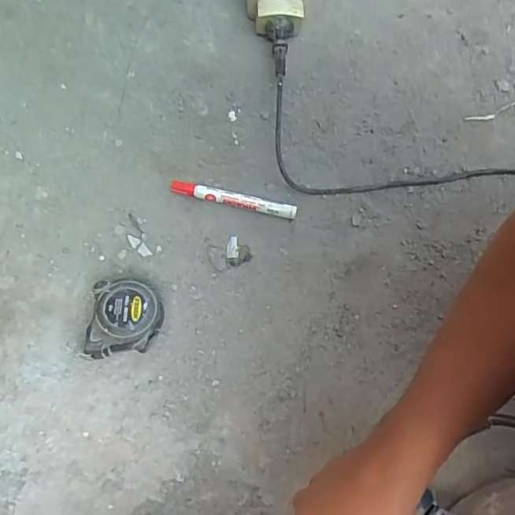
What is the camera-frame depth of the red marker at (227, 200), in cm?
61.0
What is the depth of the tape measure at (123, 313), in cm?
53.1
